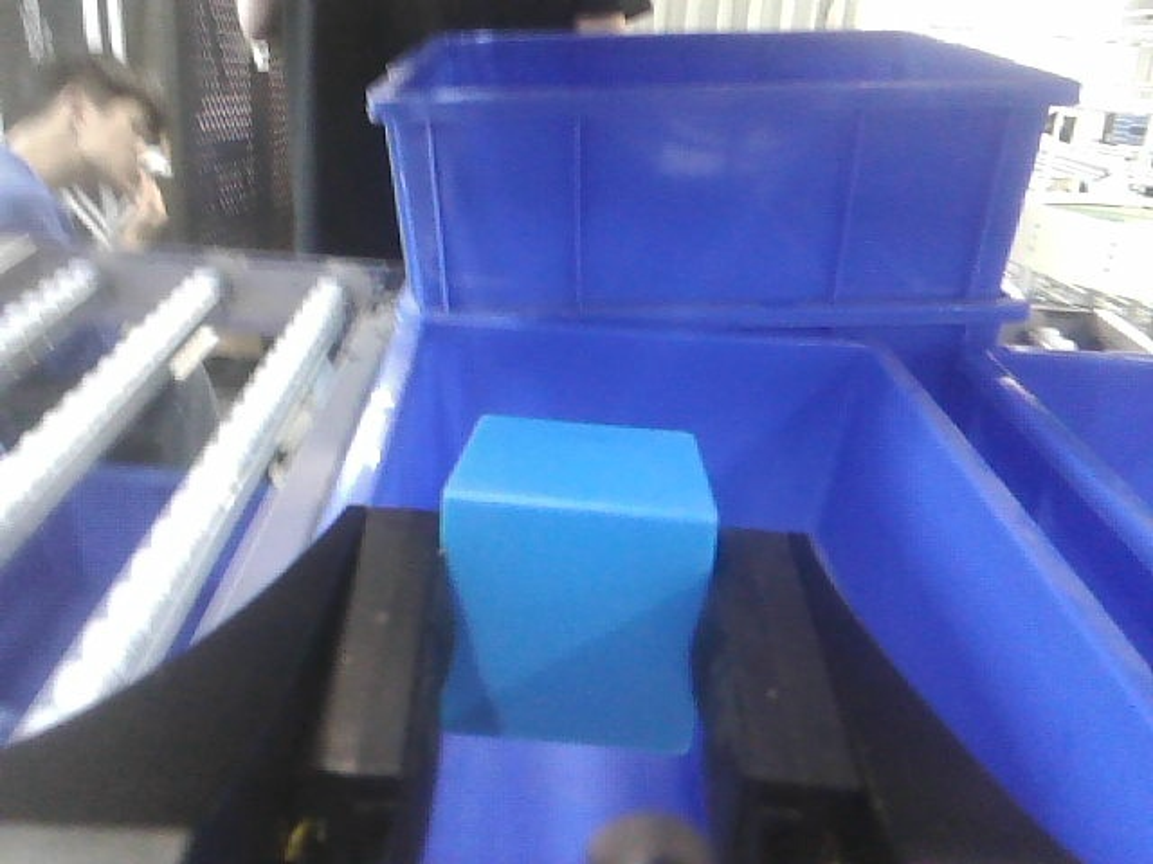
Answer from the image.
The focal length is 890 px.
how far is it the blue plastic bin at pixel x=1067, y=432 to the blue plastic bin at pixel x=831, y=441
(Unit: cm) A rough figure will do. 16
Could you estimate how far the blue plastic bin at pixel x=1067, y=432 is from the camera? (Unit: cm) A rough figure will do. 55
